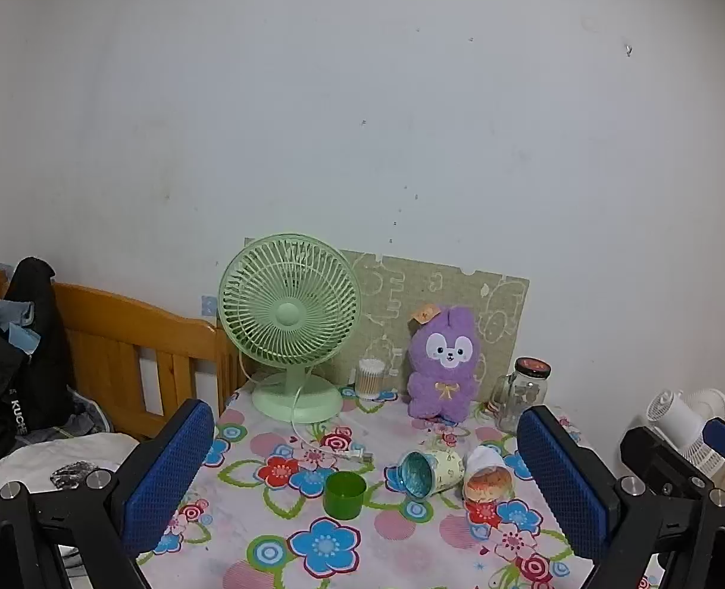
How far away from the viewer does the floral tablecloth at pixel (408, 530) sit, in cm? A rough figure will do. 39 cm.
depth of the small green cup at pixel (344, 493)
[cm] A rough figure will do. 43 cm.
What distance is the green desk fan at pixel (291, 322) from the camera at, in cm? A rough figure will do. 52 cm.
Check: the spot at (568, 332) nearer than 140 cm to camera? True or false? True.
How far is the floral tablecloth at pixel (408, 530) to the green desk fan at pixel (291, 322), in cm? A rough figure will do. 33 cm.
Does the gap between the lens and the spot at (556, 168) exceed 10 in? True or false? True.
